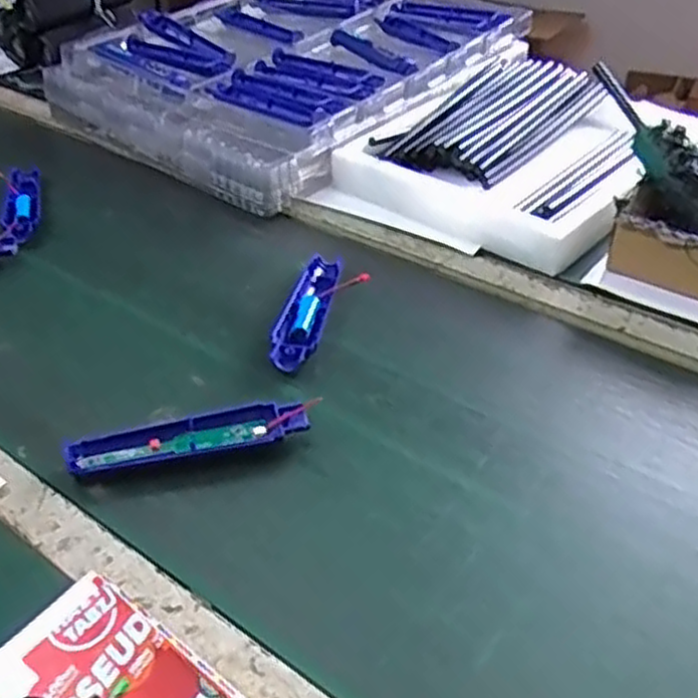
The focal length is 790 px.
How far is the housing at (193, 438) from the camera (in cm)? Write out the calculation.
Opposite edges: (62, 453), (320, 400)
True span ≈ 19.2 cm
Span in the image = sqrt((320 - 62)^2 + (453 - 400)^2) = 263 px
Depth = focal length * true span / span in the image = 790 * 19.2 / 263 = 57.7 cm
